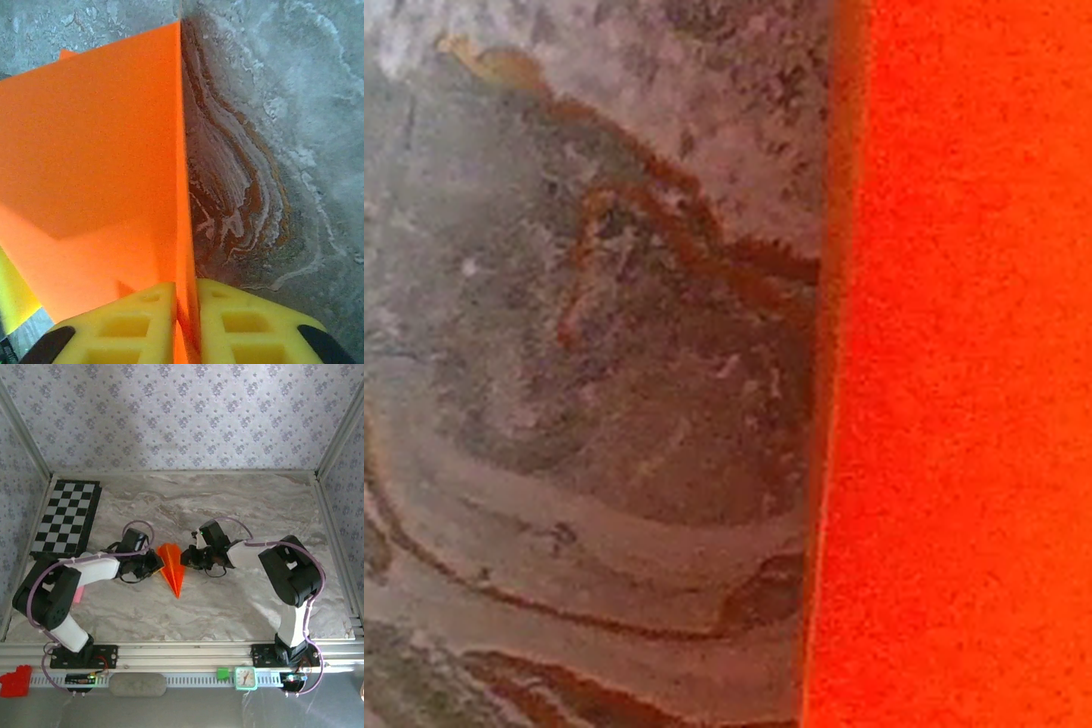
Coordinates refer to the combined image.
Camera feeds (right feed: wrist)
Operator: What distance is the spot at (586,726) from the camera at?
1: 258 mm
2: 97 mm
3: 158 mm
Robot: 2
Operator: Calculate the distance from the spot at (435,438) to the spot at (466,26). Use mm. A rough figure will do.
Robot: 27 mm
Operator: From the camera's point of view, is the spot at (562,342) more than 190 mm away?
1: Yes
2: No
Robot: 2
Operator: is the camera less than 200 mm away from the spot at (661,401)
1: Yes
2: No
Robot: 1
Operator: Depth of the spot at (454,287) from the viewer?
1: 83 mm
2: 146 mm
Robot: 1
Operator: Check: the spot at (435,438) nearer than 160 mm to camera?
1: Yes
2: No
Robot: 1
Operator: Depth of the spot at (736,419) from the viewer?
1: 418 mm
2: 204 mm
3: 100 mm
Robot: 3
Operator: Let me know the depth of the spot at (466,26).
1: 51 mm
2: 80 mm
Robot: 2
